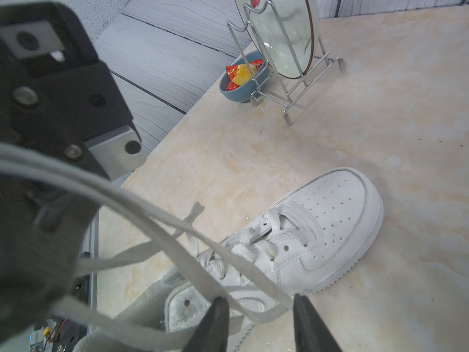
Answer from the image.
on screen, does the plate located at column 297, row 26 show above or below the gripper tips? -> The plate located at column 297, row 26 appears above the gripper tips in the frame.
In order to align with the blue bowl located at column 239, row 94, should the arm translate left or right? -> From what I can see, left.
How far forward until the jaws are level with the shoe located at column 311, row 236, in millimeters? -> Around 56 millimeters to go.
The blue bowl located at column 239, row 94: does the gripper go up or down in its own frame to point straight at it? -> The gripper should go up.
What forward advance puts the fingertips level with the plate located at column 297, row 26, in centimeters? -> 24.3 centimeters in the pointing direction.
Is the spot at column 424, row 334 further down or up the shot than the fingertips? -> In the shot, the spot at column 424, row 334 appears further down.
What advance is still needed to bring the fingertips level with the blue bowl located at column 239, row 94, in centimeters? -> The blue bowl located at column 239, row 94 is 36.3 centimeters ahead.
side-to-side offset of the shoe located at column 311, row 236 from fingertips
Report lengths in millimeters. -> 37 millimeters to the right, roughly.
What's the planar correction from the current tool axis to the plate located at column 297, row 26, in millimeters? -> The gripper should go 43 millimeters to the right and 146 millimeters up.
